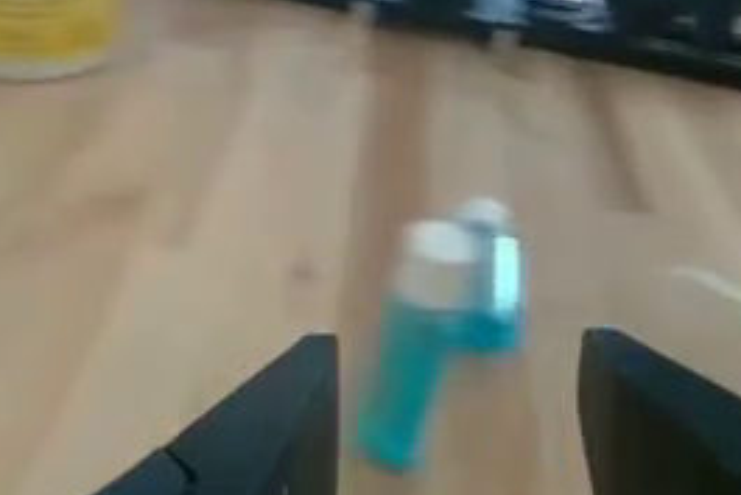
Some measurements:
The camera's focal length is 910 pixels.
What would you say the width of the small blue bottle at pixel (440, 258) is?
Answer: 2.6 cm
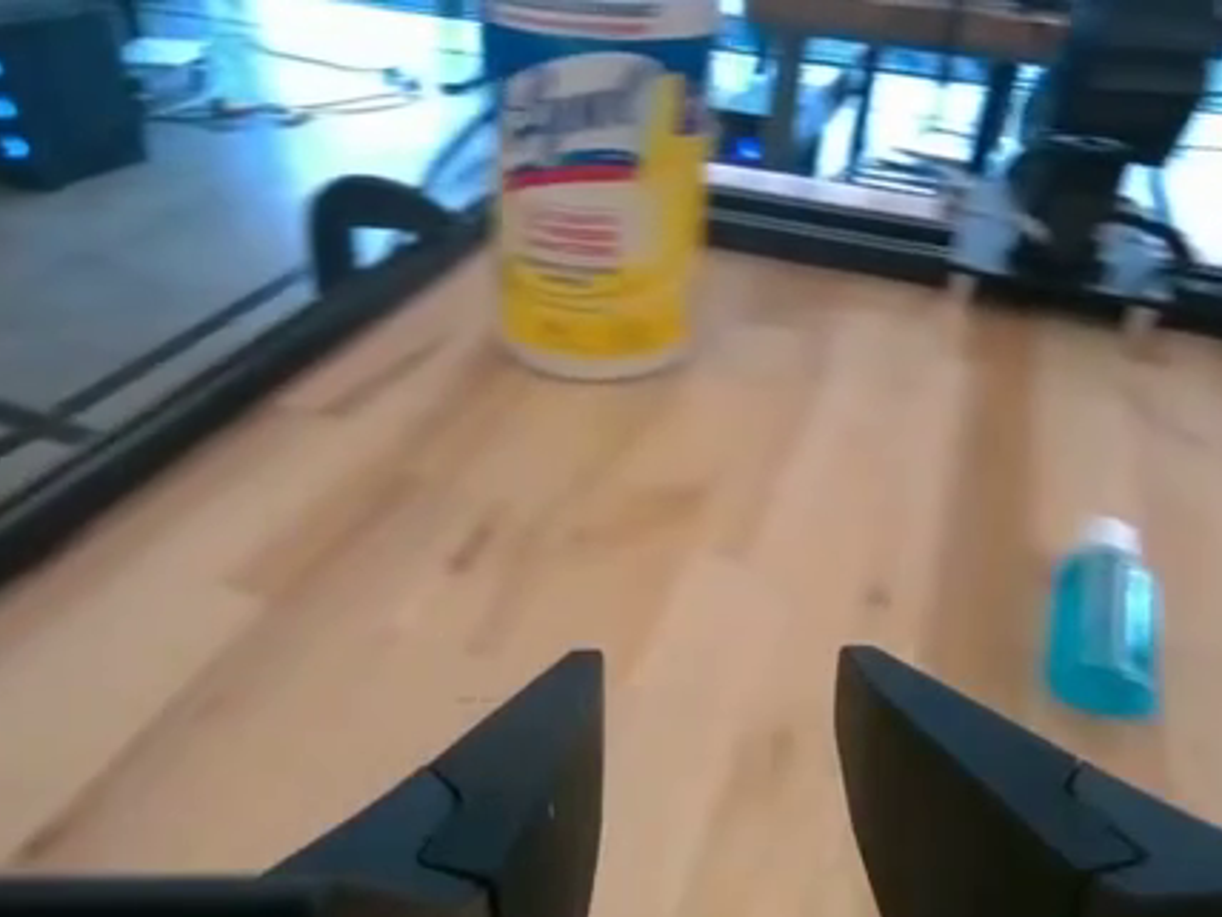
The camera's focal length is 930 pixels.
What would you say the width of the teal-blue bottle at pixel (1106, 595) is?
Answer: 3.8 cm
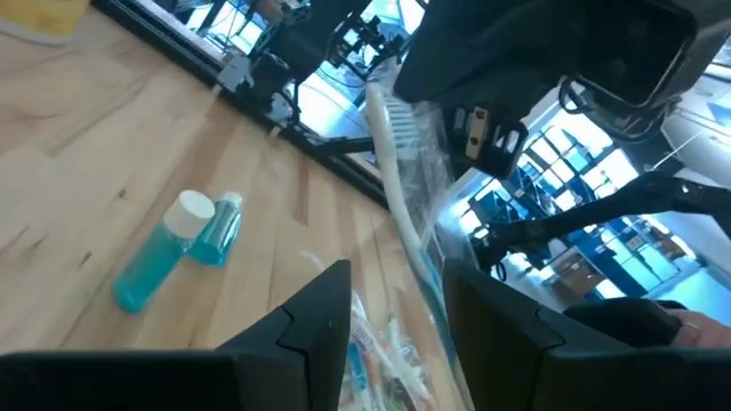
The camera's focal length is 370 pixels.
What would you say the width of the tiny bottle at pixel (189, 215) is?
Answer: 2.2 cm
